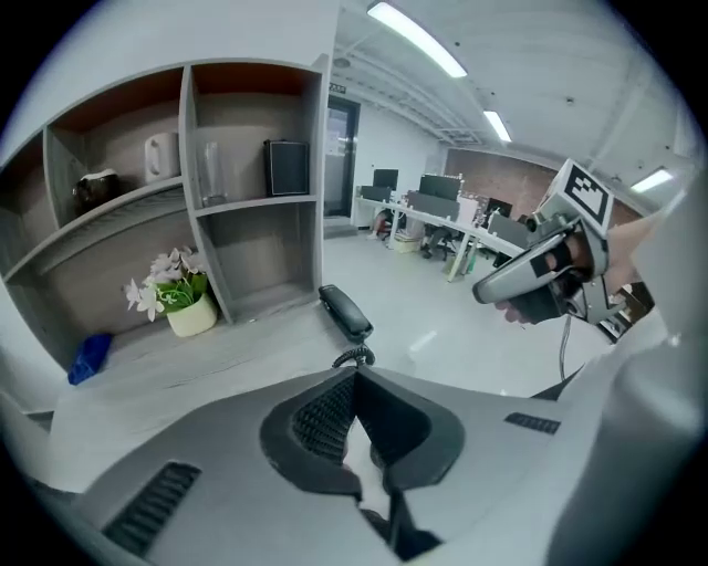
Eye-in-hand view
phone position in the image: (345, 312)
the point at (395, 167) depth estimate (meters): 3.14
the point at (350, 226) depth (from camera) (meters): 3.15
